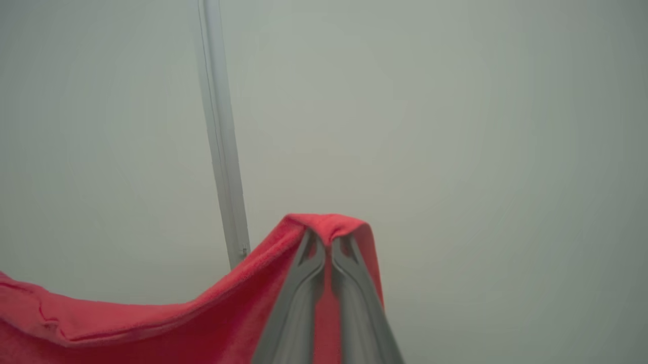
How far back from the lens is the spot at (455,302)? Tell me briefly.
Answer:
Roughly 494 mm from the viewpoint.
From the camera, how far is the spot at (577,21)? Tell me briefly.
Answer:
Roughly 343 mm from the viewpoint.
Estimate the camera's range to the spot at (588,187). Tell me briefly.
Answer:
Maybe 401 mm.
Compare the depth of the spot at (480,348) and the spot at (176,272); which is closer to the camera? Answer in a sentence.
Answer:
The spot at (480,348) is closer.
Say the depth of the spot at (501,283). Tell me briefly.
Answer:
Roughly 469 mm.
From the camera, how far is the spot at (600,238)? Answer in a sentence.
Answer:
It's roughly 418 mm from the lens.
